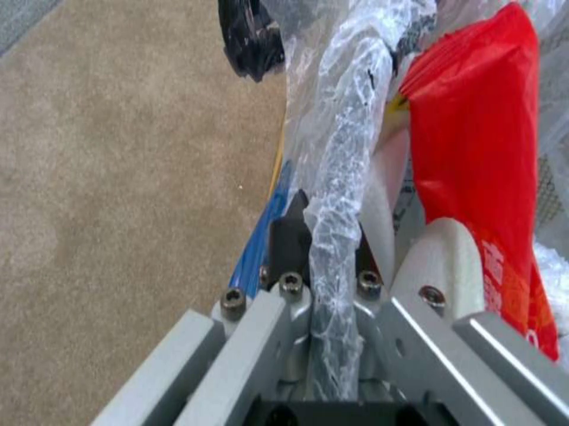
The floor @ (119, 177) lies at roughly 18.6 in from the camera.
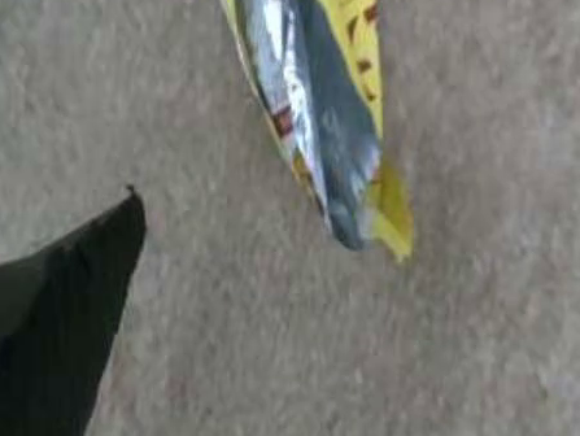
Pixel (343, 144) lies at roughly 5.1 in from the camera.
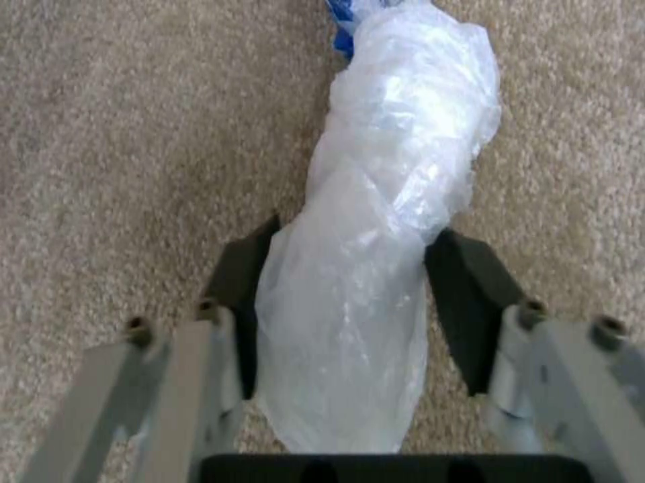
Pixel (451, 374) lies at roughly 5.3 in from the camera.
